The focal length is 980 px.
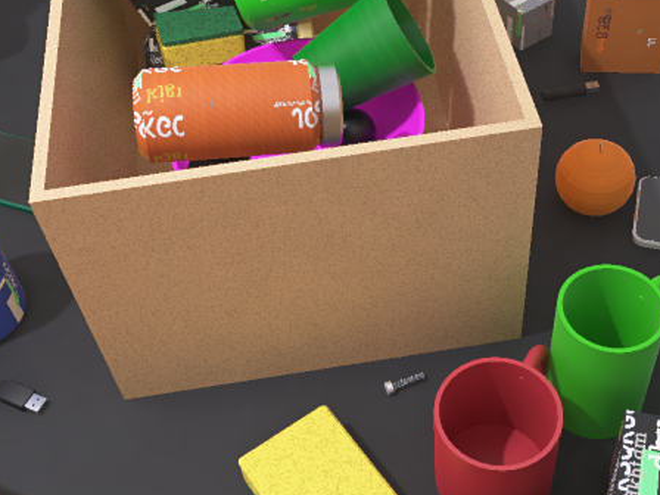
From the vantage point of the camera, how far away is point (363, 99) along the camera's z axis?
71.1 cm

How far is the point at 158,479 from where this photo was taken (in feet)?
2.268

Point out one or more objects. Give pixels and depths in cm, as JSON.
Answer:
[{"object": "mug", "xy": [497, 432], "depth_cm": 68.5}, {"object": "USB stick", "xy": [19, 397], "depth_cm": 73.5}, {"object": "jar", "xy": [237, 109], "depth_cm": 62.1}]

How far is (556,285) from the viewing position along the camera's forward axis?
0.765 m

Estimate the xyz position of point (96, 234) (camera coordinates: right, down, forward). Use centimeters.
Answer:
(-14.0, -0.8, 59.3)

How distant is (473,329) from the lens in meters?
0.720

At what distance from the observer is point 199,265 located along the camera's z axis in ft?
2.057

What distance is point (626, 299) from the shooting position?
0.653 meters

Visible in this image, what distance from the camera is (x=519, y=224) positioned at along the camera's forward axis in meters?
0.634

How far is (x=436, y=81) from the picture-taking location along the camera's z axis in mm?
918

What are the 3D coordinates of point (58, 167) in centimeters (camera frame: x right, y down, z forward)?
(-16.8, -5.0, 61.1)
